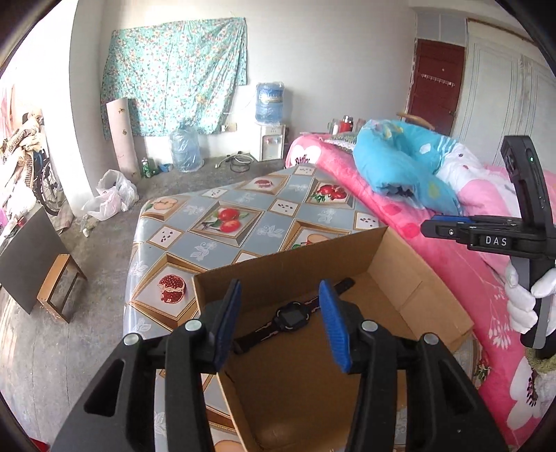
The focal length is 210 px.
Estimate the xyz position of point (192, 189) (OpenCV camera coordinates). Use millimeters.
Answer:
(-640, -336, 1478)

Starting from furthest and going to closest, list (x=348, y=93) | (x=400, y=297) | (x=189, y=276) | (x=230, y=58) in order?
1. (x=348, y=93)
2. (x=230, y=58)
3. (x=189, y=276)
4. (x=400, y=297)

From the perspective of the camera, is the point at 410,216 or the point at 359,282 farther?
the point at 410,216

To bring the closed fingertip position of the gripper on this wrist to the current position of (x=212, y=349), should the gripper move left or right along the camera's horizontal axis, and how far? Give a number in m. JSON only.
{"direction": "left", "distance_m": 0.023}

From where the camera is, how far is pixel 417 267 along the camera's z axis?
0.264m

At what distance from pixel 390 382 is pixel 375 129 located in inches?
26.48

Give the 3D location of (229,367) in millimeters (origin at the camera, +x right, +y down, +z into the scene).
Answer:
(-64, 177, 239)

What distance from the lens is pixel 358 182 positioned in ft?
1.965

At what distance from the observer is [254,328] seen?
0.289 metres

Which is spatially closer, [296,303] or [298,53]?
[296,303]

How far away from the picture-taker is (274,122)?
1708 millimetres

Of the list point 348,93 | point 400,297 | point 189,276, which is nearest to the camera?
point 400,297

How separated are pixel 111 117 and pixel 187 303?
1754 millimetres

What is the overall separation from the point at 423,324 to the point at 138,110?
2.147 metres

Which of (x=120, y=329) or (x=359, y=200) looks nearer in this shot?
(x=359, y=200)

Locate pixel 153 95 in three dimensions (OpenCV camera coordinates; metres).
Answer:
(-1.055, -1.177, 1.291)

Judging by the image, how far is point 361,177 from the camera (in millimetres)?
613

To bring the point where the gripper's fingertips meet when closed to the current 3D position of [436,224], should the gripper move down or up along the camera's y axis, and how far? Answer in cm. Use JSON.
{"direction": "up", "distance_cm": 4.5}

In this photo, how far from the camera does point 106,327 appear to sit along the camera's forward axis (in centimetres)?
63.6

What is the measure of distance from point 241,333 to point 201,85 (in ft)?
6.300

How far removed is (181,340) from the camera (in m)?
0.066

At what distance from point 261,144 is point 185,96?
83.9 cm

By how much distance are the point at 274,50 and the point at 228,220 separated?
188.4 centimetres

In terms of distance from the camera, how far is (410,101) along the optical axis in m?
2.139

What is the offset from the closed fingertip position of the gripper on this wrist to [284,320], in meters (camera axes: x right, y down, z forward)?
(0.010, 0.087, 0.155)

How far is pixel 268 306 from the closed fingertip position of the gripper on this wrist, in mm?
203

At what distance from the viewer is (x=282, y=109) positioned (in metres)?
1.677
